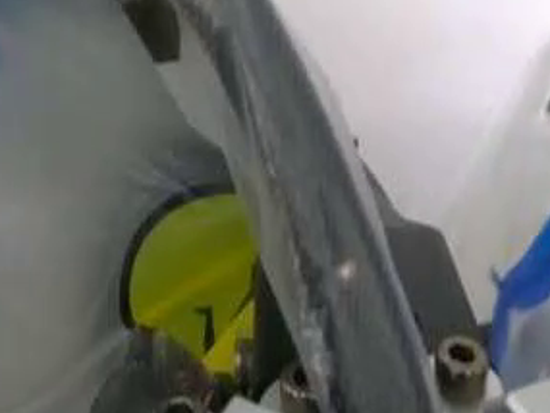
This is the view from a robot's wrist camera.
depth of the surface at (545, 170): 16.4 in
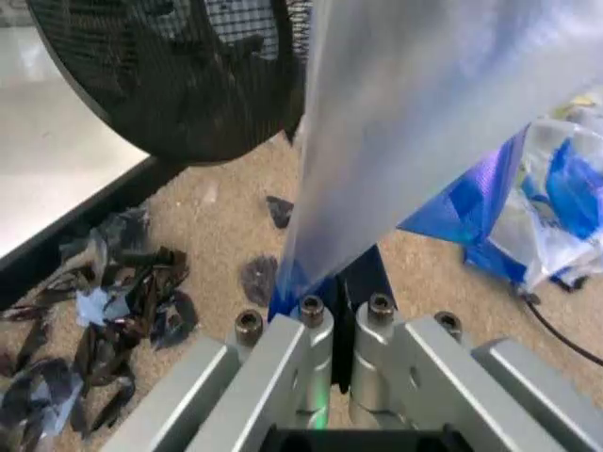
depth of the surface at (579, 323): 18.5 in
